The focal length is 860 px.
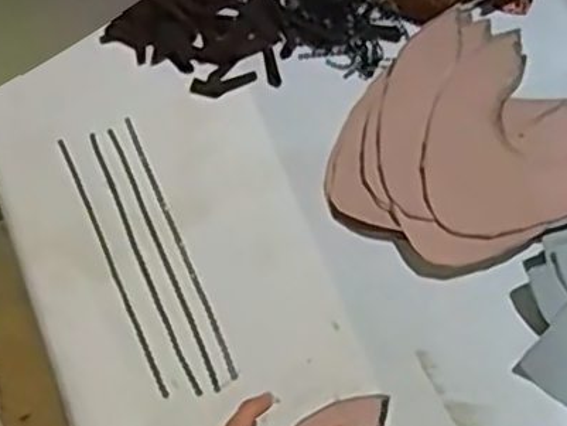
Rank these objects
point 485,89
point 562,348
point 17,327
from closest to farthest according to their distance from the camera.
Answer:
point 562,348, point 485,89, point 17,327

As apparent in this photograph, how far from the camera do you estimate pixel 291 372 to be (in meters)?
0.645

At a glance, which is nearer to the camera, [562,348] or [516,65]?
[562,348]

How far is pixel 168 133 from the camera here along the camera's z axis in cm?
73.2

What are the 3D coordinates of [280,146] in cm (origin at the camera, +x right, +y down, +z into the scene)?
(-0.2, -5.6, 72.4)

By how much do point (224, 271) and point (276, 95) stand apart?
16.5 cm

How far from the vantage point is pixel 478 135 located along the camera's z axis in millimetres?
686

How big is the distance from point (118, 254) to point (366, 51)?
275mm

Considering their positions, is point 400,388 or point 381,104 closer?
point 400,388

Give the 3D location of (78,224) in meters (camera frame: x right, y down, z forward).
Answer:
(-0.162, 0.009, 0.692)

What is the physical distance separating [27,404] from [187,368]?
89.5cm

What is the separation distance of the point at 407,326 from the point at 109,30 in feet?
1.197

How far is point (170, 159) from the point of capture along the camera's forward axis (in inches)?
28.47

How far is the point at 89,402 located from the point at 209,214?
17.1 centimetres

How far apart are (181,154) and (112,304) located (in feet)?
0.457

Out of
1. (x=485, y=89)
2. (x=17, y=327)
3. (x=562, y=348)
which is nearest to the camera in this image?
(x=562, y=348)

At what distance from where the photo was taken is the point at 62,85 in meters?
0.742

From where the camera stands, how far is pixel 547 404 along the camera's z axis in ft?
2.050

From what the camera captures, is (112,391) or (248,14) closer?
(112,391)

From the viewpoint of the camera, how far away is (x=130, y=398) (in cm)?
64.4

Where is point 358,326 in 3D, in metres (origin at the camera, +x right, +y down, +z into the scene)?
(0.057, 0.087, 0.656)

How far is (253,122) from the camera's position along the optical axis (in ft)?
2.416

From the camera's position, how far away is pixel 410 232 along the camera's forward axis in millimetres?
668
